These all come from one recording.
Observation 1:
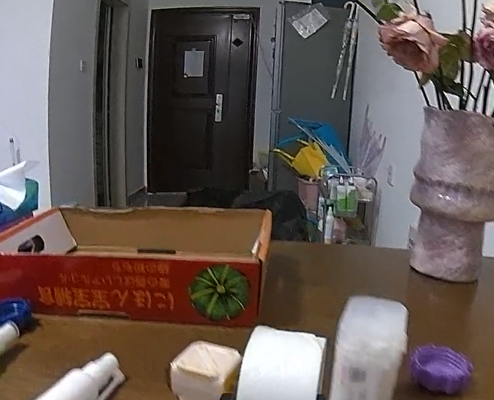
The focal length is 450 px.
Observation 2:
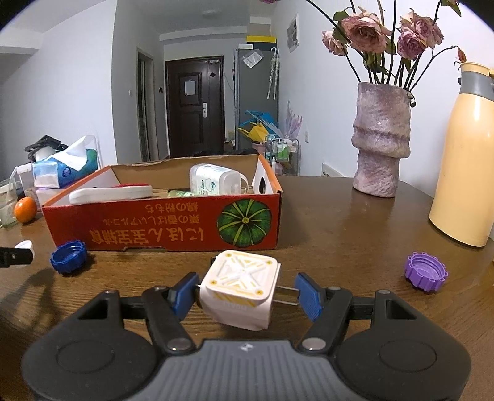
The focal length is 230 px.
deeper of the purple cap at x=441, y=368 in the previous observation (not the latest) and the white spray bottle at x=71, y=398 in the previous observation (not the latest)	The purple cap.
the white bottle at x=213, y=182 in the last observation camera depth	35 centimetres.
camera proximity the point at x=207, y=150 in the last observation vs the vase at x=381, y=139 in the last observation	The vase at x=381, y=139 in the last observation.
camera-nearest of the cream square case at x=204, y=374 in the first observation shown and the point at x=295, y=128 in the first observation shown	The cream square case at x=204, y=374 in the first observation shown.
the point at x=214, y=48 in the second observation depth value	356 centimetres.
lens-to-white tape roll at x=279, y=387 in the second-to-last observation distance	12 centimetres.
